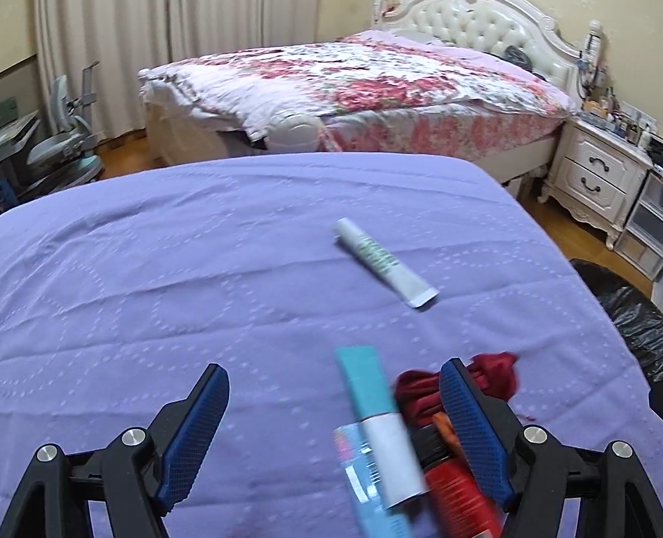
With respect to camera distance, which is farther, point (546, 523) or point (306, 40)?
point (306, 40)

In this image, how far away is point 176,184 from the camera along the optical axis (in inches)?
13.37

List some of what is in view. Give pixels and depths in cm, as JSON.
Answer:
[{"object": "red tube", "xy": [460, 505], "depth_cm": 10.7}, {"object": "chair", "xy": [61, 145], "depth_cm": 142.4}, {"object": "teal-and-white tube", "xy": [378, 434], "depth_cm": 14.1}, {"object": "floral cover", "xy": [356, 85], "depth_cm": 71.1}, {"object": "purple-covered table", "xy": [111, 298], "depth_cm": 21.3}, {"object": "pale blue tube", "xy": [384, 532], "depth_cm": 10.7}]

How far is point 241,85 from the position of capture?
2.195 ft

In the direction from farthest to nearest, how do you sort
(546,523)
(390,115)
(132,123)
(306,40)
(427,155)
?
(306,40), (132,123), (390,115), (427,155), (546,523)

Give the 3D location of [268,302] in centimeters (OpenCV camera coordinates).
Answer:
(-4.1, 2.2, 21.8)

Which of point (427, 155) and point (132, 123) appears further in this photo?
point (132, 123)

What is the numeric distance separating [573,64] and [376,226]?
2.134m

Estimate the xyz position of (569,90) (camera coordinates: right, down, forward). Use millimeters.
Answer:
(1440, -1110, 1439)

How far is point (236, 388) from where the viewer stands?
16.9 centimetres

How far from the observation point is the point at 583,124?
123.4 cm

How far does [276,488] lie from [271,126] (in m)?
0.520

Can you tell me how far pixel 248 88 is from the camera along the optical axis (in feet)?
2.081

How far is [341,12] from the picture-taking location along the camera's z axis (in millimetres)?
2601

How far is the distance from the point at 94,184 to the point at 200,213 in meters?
0.211

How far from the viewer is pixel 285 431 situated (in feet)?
0.500

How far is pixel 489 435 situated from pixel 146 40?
2.924 meters

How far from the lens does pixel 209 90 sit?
2.477ft
